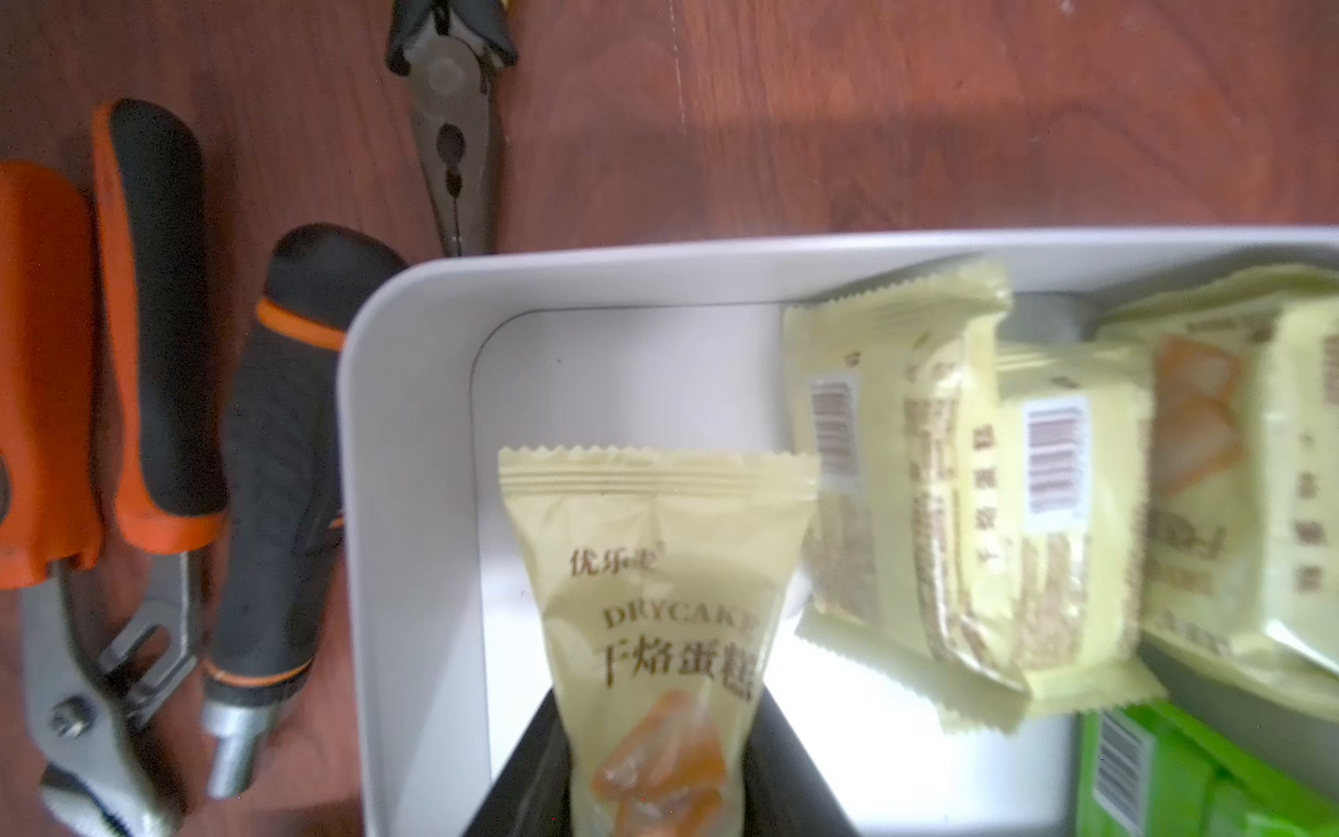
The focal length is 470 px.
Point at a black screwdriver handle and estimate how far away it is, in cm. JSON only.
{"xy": [328, 266], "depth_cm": 10.8}
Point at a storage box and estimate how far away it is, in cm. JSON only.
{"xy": [583, 347], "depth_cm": 13.7}
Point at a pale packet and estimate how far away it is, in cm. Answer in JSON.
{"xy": [890, 353], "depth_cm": 10.0}
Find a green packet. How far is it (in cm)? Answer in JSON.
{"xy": [1164, 777], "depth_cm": 10.7}
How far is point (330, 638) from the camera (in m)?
0.147
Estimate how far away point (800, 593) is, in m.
0.138
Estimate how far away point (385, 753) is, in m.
0.092
